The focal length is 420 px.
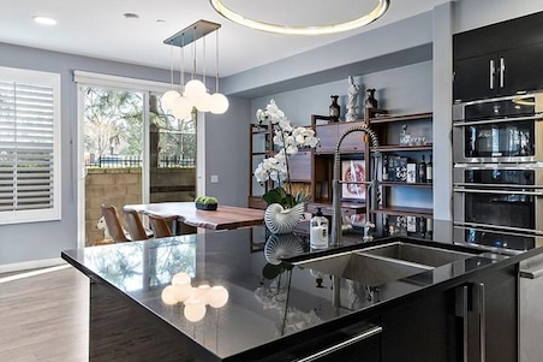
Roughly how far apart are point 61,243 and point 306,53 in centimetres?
412

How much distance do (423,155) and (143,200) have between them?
414 centimetres

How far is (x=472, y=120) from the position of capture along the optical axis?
3578 millimetres

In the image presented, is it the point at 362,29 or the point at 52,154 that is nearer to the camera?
the point at 362,29

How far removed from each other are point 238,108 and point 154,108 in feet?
4.94

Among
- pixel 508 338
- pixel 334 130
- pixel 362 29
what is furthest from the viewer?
pixel 334 130

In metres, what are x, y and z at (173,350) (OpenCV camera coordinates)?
(-0.27, 0.47, 1.23)

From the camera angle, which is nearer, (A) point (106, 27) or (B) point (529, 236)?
(B) point (529, 236)

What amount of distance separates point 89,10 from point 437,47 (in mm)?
3407

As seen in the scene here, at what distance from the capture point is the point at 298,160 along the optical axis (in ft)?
20.0

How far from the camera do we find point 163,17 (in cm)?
437

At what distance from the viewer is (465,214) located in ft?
12.1

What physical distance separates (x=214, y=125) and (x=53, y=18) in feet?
10.2

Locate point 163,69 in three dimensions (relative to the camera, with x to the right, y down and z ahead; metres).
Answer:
(-1.68, -1.76, 6.70)

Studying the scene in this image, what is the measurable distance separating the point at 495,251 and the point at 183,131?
5.86 m

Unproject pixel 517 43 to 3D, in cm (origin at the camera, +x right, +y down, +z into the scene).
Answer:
(204, -113, 332)

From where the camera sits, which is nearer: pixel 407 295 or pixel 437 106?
pixel 407 295

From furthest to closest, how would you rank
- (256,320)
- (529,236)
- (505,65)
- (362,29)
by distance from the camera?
(362,29)
(505,65)
(529,236)
(256,320)

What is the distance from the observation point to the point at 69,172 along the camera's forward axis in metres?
5.91

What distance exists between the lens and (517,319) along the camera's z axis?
175cm

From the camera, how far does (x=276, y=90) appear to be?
6.80 m

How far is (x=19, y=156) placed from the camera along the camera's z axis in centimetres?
554

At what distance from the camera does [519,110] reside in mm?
3263
